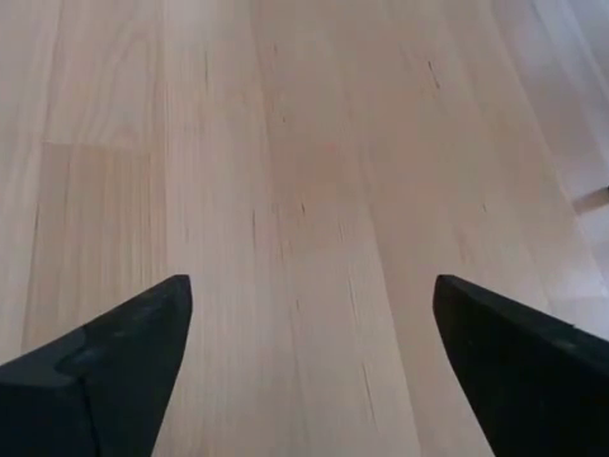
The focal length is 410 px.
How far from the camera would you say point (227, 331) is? 6.0 inches.
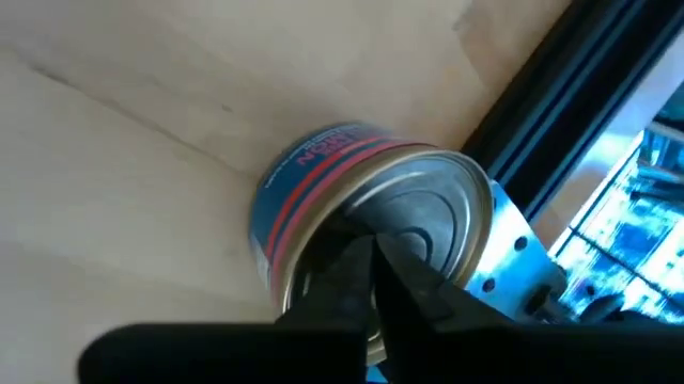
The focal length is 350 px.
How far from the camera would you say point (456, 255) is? 5.0 inches.
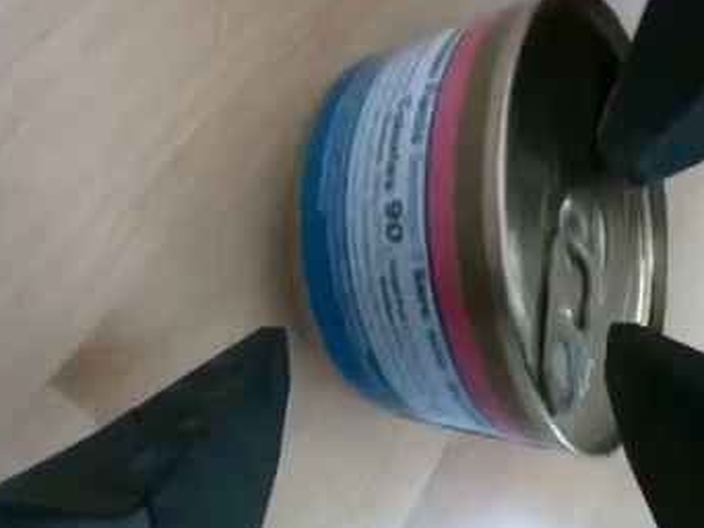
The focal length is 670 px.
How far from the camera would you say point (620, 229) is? 5.5 inches.
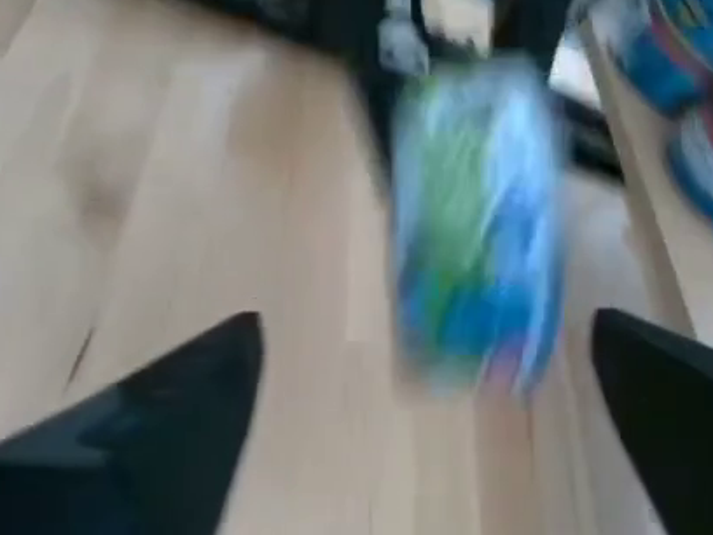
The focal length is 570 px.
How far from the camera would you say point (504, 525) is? 13.7 inches.
